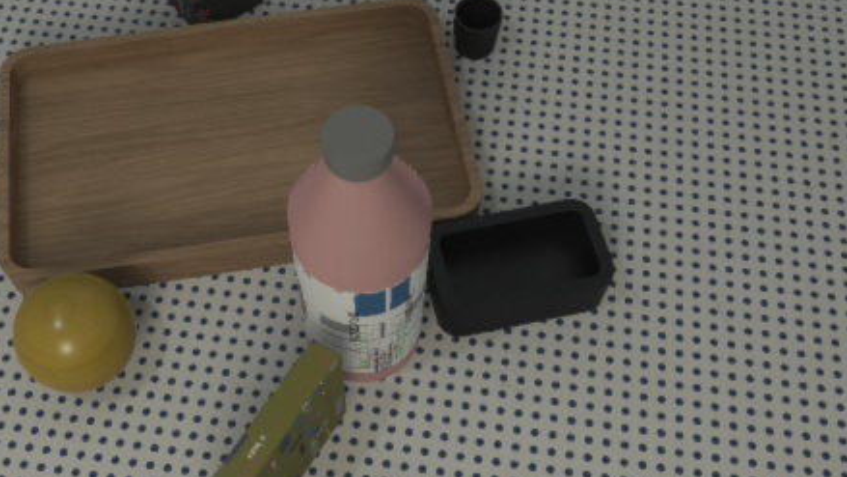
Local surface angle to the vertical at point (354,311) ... 0°
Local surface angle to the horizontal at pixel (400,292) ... 90°
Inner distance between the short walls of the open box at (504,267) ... 8.7 centimeters
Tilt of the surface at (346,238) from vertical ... 28°
